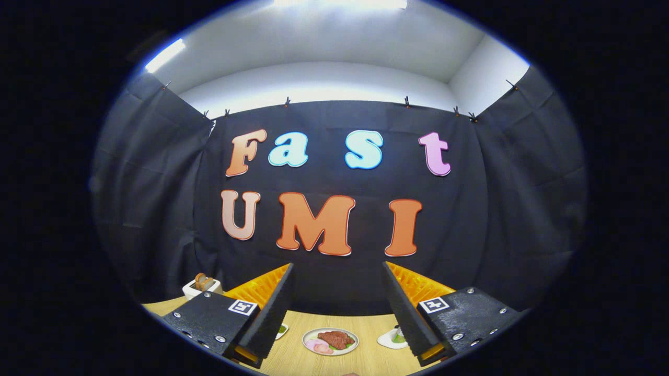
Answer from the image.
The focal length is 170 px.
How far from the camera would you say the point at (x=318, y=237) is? About 29.3 inches
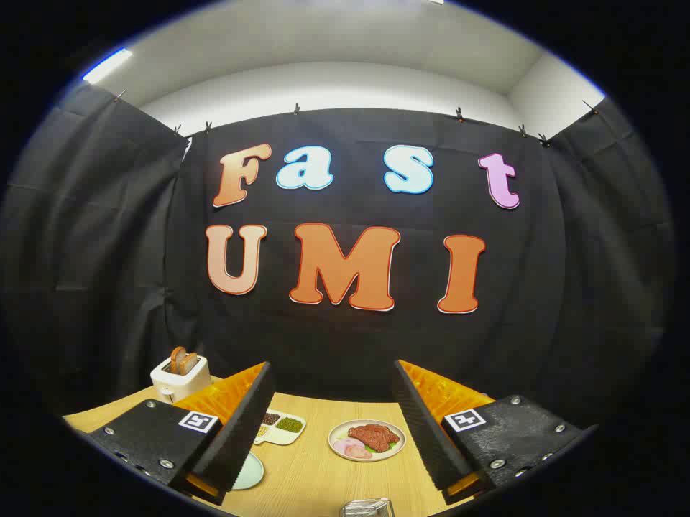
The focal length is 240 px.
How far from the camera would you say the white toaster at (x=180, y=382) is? About 15.3 inches
